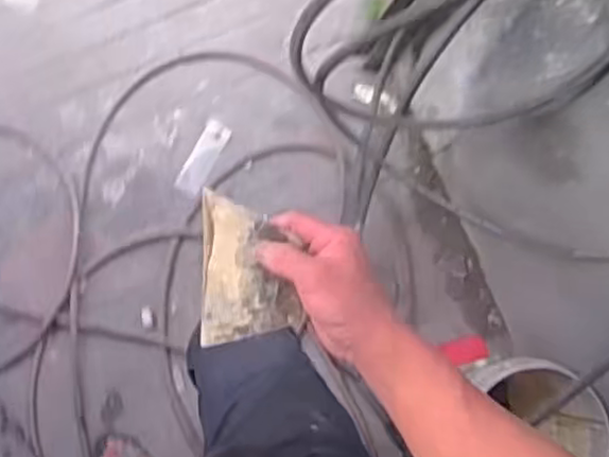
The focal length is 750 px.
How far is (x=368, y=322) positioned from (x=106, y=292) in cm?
88.4

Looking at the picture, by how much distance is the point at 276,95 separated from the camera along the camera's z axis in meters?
1.44

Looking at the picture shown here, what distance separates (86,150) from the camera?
1.35 meters

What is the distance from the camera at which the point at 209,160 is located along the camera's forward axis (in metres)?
1.41

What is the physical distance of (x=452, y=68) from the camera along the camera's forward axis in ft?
4.28

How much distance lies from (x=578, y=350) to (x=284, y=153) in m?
0.63

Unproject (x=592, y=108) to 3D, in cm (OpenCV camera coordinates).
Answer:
(37.8, -15.6, 102.9)

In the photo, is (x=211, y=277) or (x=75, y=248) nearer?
(x=211, y=277)

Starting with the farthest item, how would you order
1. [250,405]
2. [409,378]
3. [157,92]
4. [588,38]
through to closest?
[157,92] → [588,38] → [250,405] → [409,378]

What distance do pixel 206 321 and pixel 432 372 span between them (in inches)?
7.47

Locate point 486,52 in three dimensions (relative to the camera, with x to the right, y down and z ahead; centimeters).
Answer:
(28.1, -27.2, 120.8)

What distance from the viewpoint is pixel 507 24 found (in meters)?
1.11

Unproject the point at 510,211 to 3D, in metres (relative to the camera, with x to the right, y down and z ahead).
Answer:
(0.340, -0.027, 1.273)

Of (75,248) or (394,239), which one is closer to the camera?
(75,248)

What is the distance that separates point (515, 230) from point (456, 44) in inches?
12.67

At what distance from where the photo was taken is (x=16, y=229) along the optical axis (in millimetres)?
1310

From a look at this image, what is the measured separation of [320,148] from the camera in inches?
57.98

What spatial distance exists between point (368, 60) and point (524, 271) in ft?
1.62

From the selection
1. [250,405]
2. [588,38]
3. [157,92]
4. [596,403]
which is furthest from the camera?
[157,92]

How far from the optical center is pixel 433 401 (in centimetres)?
51.0

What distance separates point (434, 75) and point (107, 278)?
683 millimetres

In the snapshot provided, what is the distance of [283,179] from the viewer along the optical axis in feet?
4.63
